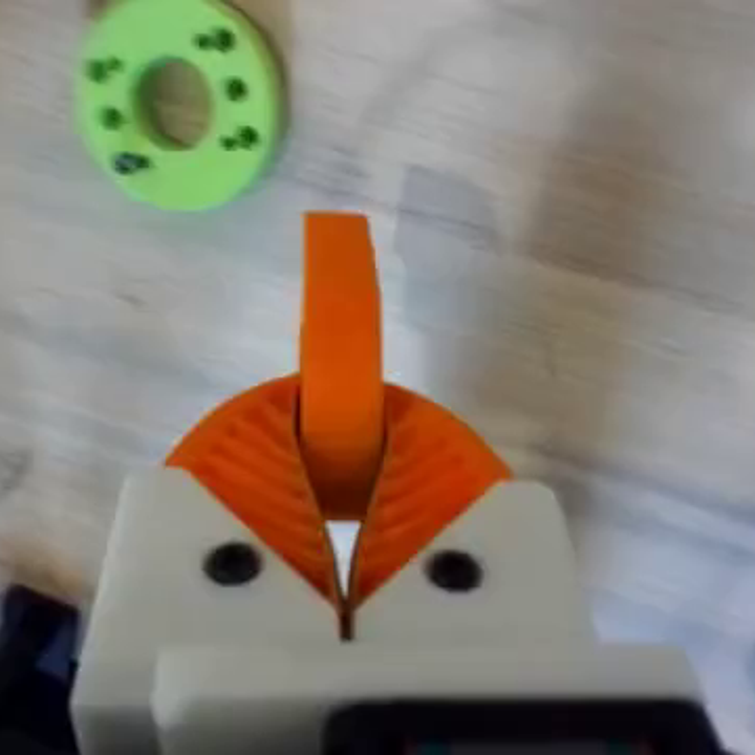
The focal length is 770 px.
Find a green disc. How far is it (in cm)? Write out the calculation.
Pixel: (152, 32)
Opposite edges: (76, 104), (282, 104)
Size in the image = 282 - 76 = 206 px
True size ≈ 9.0 cm
Distance from the camera = focal length · true size / size in the image = 770 · 9.0 / 206 = 33.6 cm
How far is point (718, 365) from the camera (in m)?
0.337
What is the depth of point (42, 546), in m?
0.440
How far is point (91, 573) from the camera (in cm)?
44.0
